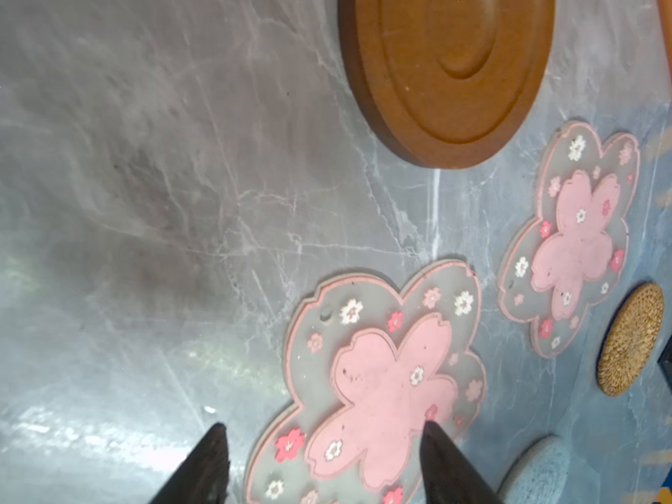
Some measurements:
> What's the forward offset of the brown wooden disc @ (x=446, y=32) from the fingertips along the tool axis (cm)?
Estimated 9.4 centimetres.
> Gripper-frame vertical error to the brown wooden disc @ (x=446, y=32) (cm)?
It's 10.3 centimetres up.
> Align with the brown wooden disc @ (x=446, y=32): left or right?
From what I can see, right.
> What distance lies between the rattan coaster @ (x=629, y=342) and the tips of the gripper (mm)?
Roughly 356 millimetres.
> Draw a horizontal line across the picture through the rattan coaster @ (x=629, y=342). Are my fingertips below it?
Yes.
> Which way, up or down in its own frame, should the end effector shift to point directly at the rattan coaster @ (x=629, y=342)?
Go down.
